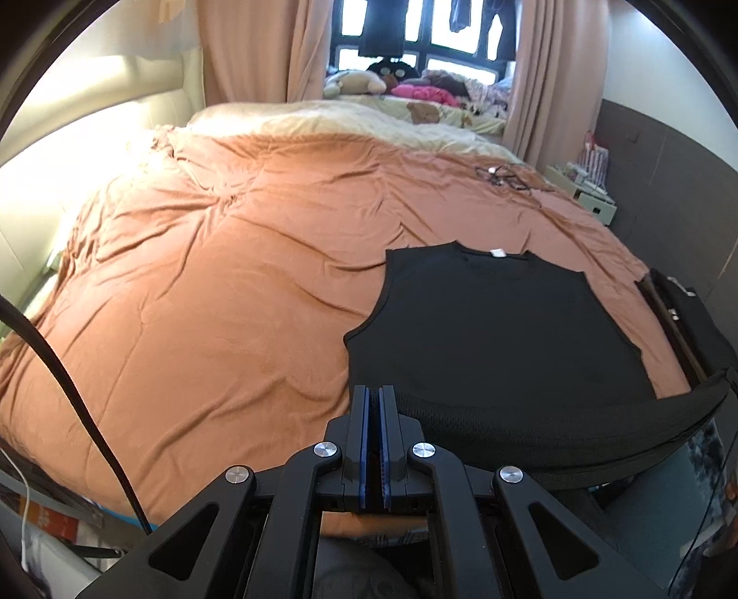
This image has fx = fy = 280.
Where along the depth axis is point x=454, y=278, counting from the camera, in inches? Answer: ~15.6 in
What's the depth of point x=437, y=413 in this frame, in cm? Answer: ~24.4 cm
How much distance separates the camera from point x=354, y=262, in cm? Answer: ~41.8 cm
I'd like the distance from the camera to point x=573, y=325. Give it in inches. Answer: ~13.6 in
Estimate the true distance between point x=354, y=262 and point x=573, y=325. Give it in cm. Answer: ~35.0 cm
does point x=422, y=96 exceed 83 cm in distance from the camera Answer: yes
